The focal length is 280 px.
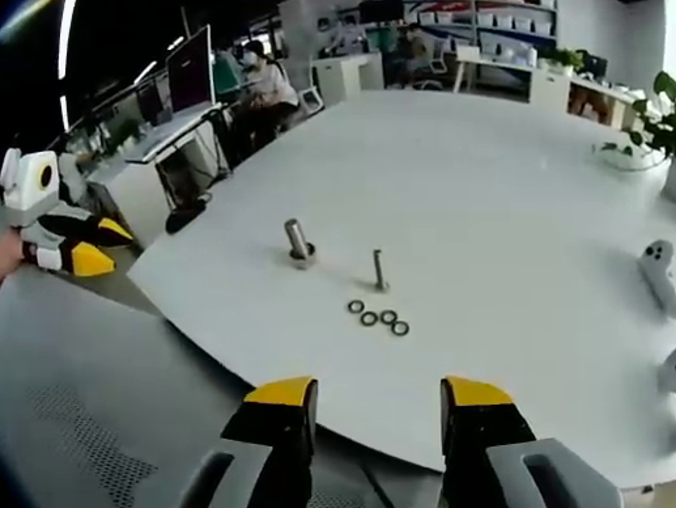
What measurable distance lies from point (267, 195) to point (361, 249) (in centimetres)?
27.1

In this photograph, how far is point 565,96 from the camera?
1650 millimetres

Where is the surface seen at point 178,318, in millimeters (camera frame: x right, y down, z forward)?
(-241, 94, 358)

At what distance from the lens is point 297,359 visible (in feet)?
0.916

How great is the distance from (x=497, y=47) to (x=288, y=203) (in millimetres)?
5125

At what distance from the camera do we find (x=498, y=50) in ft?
10.398

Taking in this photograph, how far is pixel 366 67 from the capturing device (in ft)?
10.795

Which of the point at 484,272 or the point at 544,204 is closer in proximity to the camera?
the point at 484,272

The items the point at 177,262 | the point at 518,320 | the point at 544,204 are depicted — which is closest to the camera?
the point at 518,320

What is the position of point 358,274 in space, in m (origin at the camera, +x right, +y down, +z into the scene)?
(0.026, 0.025, 0.347)

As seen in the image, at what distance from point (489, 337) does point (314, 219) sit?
1.036 feet

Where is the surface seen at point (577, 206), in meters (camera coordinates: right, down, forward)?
(0.416, -0.089, 0.348)

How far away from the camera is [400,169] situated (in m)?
0.517

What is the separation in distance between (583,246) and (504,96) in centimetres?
428.7

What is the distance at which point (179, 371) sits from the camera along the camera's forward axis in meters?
0.303

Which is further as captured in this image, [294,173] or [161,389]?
[294,173]

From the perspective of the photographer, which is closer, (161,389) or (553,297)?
(553,297)

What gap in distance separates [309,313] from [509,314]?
229 millimetres

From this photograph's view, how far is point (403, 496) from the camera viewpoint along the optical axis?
15.8 centimetres

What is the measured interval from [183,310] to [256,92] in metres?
2.393

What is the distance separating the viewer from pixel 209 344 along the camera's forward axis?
315mm

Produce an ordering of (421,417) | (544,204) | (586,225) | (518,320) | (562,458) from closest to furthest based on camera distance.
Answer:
(562,458) < (421,417) < (518,320) < (586,225) < (544,204)

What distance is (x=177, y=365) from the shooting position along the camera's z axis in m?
0.309
